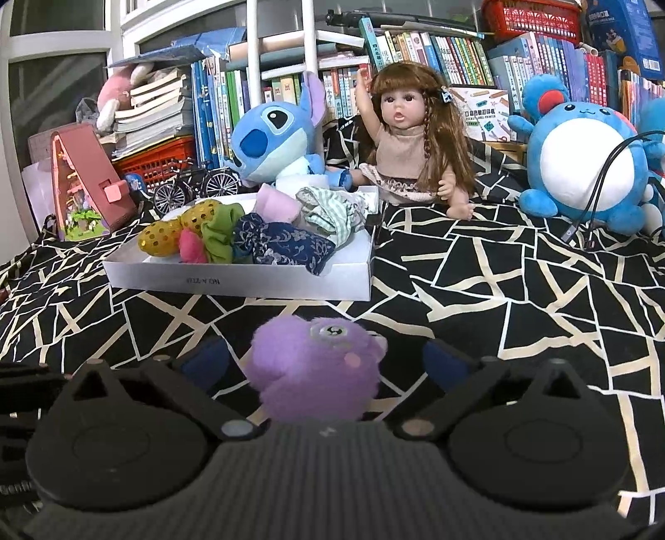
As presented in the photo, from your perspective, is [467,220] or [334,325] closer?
[334,325]

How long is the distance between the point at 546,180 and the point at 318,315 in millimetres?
356

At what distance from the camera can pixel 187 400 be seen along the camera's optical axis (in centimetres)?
6.4

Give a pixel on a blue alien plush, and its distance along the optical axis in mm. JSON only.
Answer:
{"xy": [270, 137], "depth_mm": 417}

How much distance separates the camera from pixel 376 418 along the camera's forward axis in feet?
0.491

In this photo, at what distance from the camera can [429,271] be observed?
0.892 ft

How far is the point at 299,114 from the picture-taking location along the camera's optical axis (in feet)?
1.399

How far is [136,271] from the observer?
0.914 ft

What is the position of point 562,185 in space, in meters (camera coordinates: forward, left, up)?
(0.316, -0.310, 0.105)

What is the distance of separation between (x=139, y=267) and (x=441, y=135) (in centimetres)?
40.5

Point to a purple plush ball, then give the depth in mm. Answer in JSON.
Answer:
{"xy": [316, 374], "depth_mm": 141}

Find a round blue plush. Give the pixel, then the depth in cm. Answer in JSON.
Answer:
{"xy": [582, 162], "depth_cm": 28.0}

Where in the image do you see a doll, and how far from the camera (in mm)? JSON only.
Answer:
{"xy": [412, 146], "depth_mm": 409}

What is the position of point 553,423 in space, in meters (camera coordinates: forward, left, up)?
(0.047, -0.048, -0.034)

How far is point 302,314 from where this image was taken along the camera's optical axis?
0.237 m

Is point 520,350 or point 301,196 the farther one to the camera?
point 301,196

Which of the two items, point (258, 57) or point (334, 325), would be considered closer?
point (334, 325)

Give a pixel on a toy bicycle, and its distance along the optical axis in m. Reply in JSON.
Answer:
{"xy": [195, 187], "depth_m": 0.545}

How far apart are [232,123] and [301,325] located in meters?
0.508

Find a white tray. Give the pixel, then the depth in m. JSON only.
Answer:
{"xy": [233, 283], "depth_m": 0.257}

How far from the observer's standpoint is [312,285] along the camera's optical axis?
243 mm

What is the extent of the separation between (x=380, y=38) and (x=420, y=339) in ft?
1.776

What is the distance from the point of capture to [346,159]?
0.522 m
